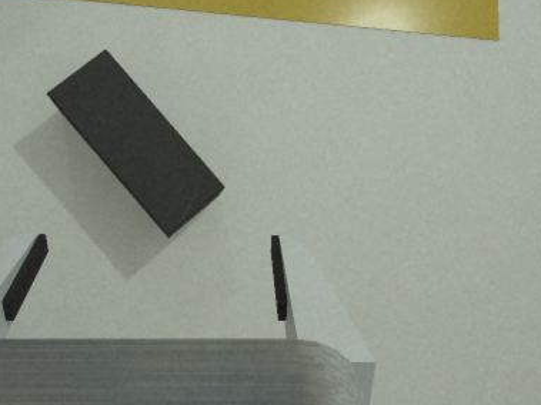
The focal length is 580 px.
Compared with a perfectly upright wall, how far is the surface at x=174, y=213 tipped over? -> About 90°
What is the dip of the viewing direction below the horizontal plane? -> About 79°
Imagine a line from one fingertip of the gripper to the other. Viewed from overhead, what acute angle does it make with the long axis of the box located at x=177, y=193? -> About 49°
